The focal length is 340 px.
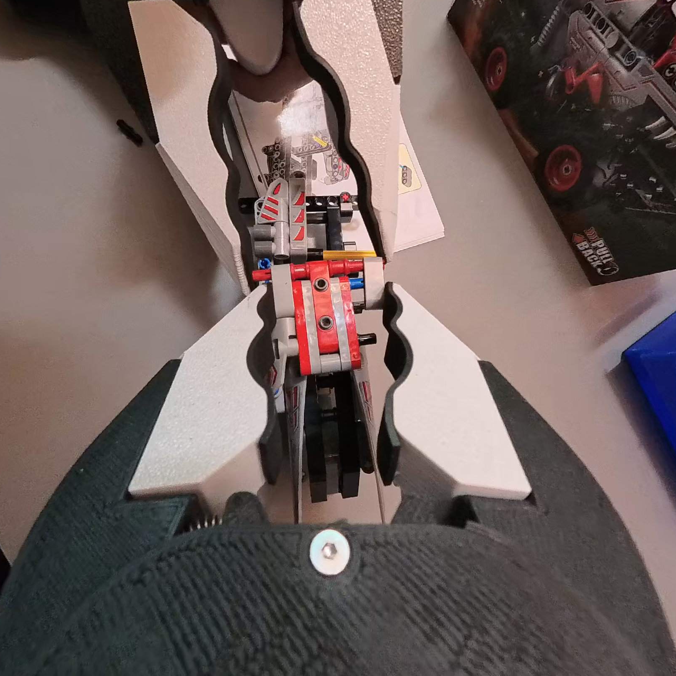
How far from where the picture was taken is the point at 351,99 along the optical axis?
11.6 centimetres

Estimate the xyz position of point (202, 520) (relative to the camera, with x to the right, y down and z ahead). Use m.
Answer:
(-0.026, 0.035, 0.067)

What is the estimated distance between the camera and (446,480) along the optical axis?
0.066 meters

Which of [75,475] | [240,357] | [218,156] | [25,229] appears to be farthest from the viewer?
[25,229]

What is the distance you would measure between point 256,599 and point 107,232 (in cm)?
22.1

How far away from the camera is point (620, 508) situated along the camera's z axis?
285 mm

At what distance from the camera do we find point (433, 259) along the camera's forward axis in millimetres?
256

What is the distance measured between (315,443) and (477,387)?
0.306 ft

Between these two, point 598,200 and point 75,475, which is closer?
point 75,475

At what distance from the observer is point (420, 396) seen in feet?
0.270

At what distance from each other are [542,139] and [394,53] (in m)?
0.213

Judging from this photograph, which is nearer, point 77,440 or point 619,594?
point 619,594

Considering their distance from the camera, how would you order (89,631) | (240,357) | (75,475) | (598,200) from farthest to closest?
(598,200) → (240,357) → (75,475) → (89,631)

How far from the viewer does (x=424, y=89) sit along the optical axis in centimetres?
26.2

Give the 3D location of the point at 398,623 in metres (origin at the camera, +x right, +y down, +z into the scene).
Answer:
(0.008, 0.036, 0.046)

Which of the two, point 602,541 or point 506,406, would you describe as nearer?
point 602,541

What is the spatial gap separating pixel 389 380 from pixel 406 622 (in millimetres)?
197

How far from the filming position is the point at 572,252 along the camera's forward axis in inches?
11.43

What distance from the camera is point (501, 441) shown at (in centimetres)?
7.3

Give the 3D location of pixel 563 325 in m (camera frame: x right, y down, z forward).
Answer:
(0.185, -0.011, 0.283)

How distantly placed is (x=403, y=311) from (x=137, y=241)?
0.178 m

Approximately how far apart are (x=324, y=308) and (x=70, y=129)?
0.203 m

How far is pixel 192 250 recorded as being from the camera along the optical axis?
0.210m
